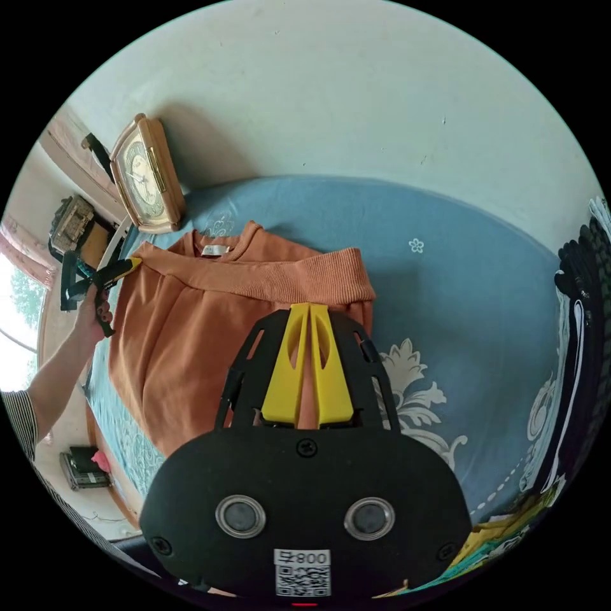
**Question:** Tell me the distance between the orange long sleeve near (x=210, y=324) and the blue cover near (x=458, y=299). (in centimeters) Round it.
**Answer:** about 46 cm

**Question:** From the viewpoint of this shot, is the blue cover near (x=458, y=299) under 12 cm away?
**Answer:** no

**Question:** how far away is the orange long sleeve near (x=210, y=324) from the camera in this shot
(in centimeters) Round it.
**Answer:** about 30 cm

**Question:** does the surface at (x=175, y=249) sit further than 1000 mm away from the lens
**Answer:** no

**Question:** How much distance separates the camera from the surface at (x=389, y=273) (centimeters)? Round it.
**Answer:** about 31 cm

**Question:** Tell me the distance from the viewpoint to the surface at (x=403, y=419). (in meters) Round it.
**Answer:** about 0.24 m

